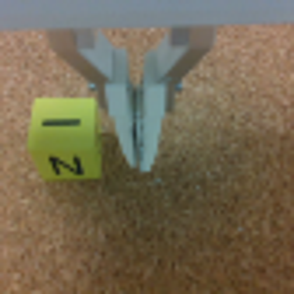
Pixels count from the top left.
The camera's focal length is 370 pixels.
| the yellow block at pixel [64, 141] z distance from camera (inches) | 7.5 |
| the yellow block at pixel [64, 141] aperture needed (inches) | 1.4 |
